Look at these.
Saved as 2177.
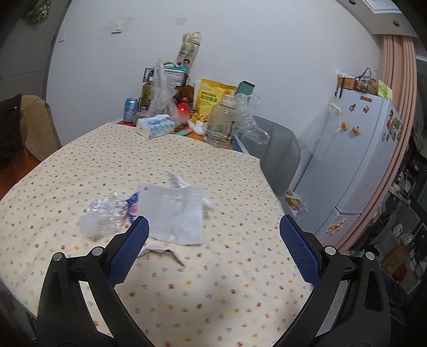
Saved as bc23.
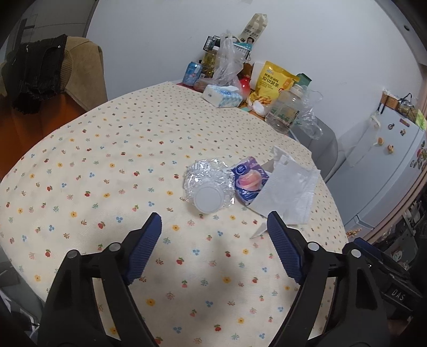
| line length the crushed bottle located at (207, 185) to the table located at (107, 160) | 14.6 centimeters |
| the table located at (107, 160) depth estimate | 19.3 centimeters |
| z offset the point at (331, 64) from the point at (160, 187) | 53.4 centimeters |
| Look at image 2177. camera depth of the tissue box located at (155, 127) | 56.4 centimeters |
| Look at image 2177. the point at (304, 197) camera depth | 123.2 centimeters |
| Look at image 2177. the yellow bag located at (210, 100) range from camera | 82.8 centimeters |
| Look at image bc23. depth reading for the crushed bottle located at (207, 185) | 17.3 centimeters |
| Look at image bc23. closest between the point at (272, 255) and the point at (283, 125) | the point at (272, 255) |
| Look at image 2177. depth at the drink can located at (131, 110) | 65.2 centimeters |
